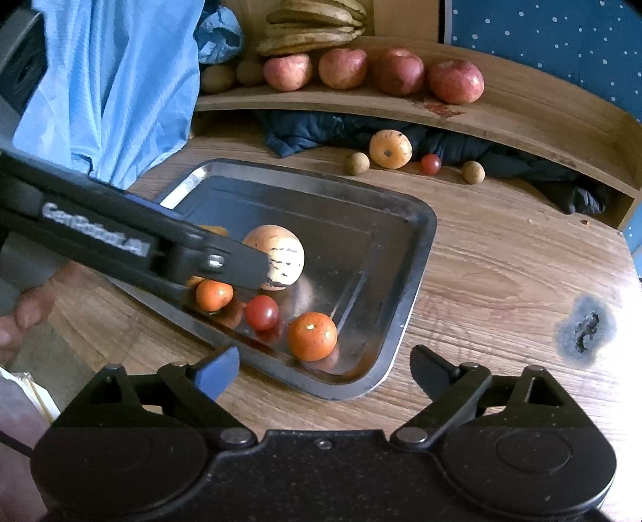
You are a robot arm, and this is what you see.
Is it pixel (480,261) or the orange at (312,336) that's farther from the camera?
pixel (480,261)
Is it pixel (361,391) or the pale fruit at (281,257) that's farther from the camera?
pale fruit at (281,257)
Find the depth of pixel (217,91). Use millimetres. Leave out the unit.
388
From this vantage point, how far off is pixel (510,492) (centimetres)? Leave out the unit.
3.4
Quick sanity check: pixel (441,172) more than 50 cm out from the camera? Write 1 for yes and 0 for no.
0
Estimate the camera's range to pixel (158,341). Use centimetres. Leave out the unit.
22.0
